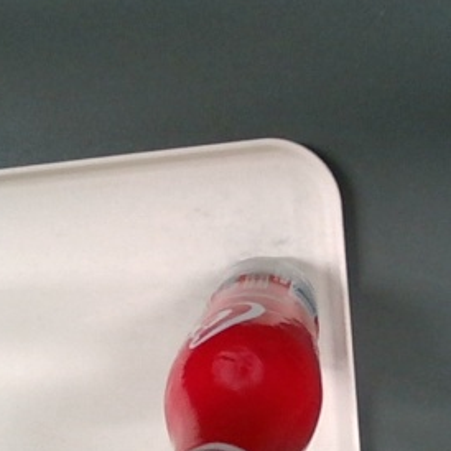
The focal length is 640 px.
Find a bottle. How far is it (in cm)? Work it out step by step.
Position in the image: (242, 397)
Endpoints: (166, 422), (312, 433)
Apparent span = √((312 − 166)² + (433 − 422)²) = 146 px
Actual span ≈ 4.4 cm
Distance = focal length × actual span / apparent span = 640 × 4.4 / 146 = 19.3 cm
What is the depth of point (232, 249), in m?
0.32
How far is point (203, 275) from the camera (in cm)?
32.4
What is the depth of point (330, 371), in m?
0.32
